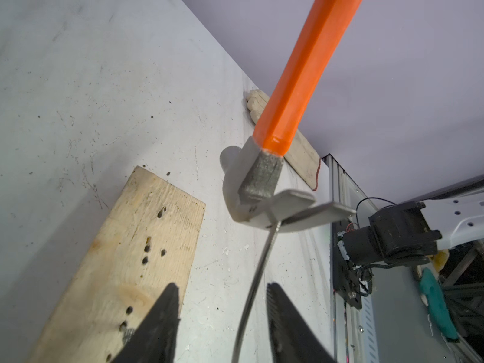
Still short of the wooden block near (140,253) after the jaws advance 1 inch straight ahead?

yes

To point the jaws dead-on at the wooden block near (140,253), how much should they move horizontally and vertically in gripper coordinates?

left by 2.7 inches and down by 1.4 inches

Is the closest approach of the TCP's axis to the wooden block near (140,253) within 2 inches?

no

